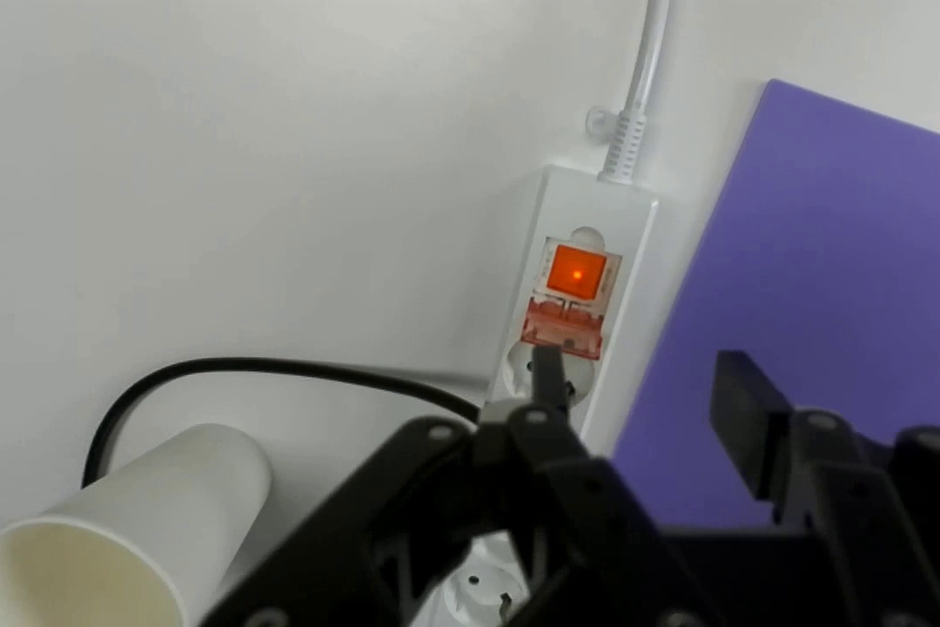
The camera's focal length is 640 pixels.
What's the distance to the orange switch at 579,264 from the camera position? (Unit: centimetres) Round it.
Roughly 27 cm
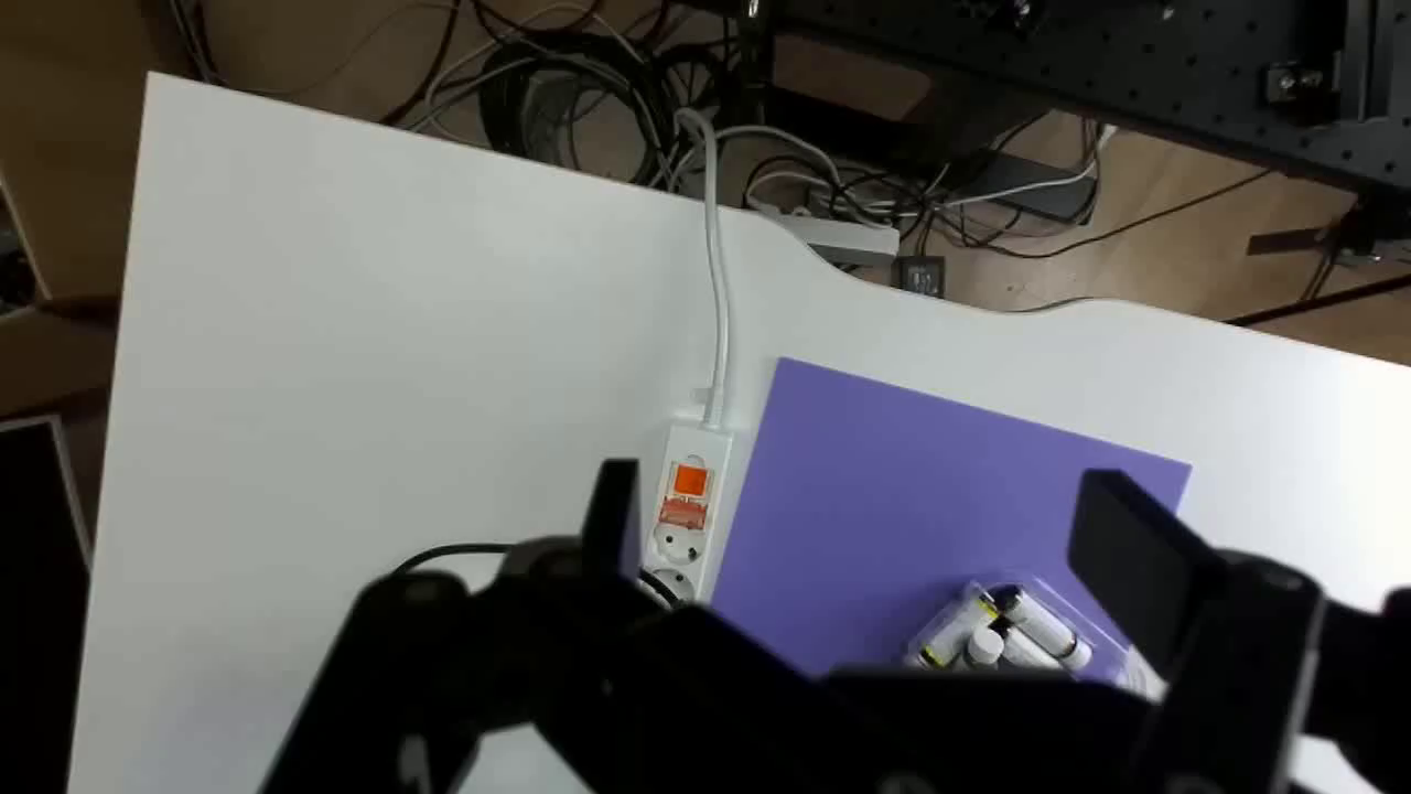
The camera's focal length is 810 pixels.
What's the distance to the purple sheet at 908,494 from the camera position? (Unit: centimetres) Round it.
Roughly 62 cm
